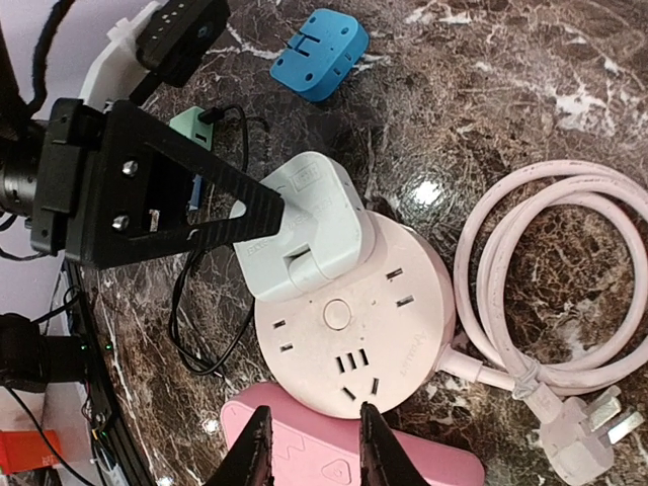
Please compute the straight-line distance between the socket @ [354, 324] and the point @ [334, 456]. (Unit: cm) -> About 6.1 cm.
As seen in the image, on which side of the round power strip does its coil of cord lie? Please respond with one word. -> Right
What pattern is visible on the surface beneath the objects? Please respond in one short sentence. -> The surface has a dark brown marbled pattern with pale veins.
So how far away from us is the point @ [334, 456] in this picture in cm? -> About 13.4 cm.
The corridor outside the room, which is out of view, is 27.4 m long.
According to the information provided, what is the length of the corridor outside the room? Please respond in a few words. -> 27.4 m long
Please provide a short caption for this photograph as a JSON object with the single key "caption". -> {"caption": "A black robotic gripper beside a white adapter on a round pale pink power strip"}
